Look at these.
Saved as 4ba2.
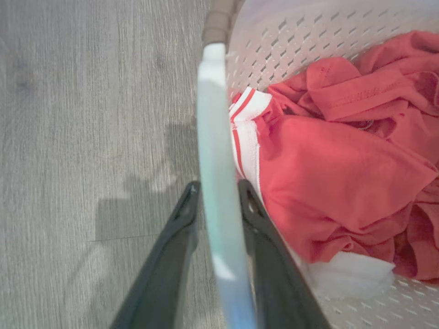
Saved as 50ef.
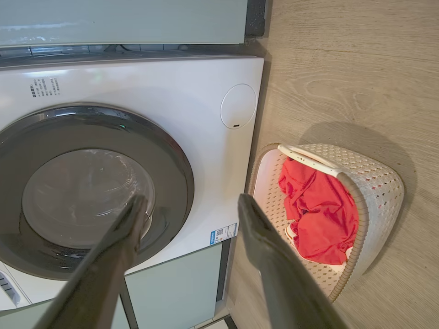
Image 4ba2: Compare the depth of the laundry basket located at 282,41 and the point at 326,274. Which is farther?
the point at 326,274
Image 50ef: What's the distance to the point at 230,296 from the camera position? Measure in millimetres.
about 1116 millimetres
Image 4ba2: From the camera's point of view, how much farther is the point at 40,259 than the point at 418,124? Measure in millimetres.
about 41 millimetres
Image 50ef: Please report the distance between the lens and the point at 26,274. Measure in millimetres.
about 506 millimetres
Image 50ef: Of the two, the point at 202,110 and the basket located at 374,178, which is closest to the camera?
the basket located at 374,178
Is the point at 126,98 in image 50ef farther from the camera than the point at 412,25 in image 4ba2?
yes
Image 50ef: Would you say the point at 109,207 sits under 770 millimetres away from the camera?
yes
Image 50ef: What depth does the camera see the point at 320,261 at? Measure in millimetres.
about 479 millimetres
